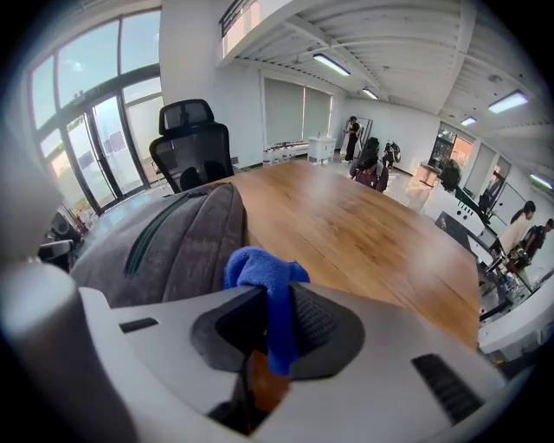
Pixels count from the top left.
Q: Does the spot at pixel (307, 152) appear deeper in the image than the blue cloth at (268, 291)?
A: yep
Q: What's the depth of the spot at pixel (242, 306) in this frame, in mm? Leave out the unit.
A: 69
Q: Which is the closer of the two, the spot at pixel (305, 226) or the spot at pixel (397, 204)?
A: spot at pixel (305, 226)
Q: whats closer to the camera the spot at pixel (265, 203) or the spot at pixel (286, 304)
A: spot at pixel (286, 304)
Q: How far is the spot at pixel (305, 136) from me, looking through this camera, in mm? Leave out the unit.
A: 4318
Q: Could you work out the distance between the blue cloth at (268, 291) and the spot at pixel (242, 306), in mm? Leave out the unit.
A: 29
